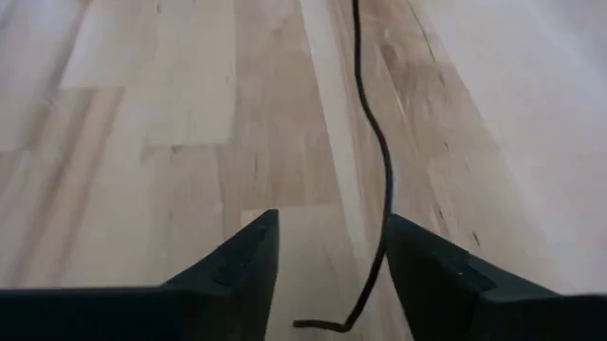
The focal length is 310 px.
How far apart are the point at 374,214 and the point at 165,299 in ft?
0.355

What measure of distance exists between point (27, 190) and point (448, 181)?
0.182 meters

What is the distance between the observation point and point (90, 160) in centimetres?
13.3

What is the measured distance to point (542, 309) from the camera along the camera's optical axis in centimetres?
4.5

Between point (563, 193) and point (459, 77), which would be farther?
point (459, 77)

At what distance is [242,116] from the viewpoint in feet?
0.501

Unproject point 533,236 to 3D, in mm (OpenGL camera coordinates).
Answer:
(100, -28, -134)

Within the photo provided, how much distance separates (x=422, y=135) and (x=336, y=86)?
0.053m

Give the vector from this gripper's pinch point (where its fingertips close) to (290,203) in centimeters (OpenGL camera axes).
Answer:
(-1.7, 0.5, -2.2)

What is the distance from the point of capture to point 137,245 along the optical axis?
0.117 metres

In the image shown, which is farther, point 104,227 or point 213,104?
point 213,104

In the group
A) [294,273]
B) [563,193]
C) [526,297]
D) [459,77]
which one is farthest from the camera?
[459,77]

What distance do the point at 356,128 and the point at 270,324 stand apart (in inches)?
3.83

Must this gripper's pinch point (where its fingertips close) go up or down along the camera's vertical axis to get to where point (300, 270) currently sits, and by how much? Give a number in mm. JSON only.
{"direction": "down", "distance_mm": 19}

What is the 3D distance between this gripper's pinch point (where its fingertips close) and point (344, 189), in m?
0.031

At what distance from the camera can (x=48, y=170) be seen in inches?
5.10

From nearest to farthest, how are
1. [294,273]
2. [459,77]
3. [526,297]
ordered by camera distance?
[526,297]
[294,273]
[459,77]

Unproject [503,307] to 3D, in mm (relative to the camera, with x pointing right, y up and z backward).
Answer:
(34, -23, -52)

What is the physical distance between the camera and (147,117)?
0.147 m

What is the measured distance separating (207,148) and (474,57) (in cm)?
17.2

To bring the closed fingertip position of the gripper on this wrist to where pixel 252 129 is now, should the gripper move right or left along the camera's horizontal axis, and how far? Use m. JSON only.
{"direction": "left", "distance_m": 0.036}

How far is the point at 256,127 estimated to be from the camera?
0.150 meters

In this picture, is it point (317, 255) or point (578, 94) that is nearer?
point (317, 255)

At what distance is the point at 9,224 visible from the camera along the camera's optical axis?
0.384 ft

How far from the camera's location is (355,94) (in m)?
0.167

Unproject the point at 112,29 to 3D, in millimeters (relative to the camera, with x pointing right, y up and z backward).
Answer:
(-112, 83, -176)

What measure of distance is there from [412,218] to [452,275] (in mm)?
69
